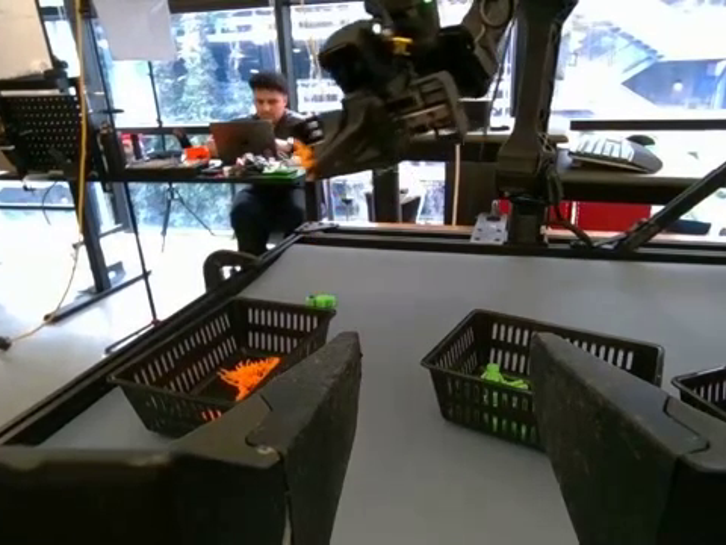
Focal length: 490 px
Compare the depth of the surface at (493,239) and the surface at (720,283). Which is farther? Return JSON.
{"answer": "surface at (493,239)"}
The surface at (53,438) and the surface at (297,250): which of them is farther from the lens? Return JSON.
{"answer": "surface at (297,250)"}
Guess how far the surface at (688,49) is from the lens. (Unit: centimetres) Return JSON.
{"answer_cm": 306.4}
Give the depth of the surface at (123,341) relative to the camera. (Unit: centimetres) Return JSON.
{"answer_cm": 234.6}
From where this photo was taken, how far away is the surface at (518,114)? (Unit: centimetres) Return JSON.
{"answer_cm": 64.7}
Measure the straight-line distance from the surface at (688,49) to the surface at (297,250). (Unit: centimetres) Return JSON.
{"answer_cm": 349.2}
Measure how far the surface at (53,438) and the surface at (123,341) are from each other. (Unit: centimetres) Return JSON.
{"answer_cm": 215.5}
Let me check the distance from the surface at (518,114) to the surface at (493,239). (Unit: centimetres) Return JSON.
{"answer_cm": 19.9}
